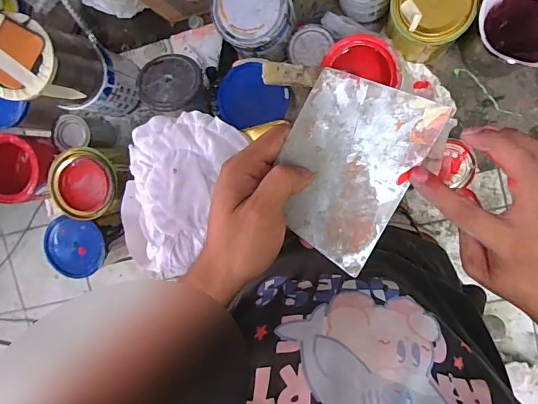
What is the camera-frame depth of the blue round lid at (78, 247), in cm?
62.3
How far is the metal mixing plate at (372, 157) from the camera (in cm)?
30.3
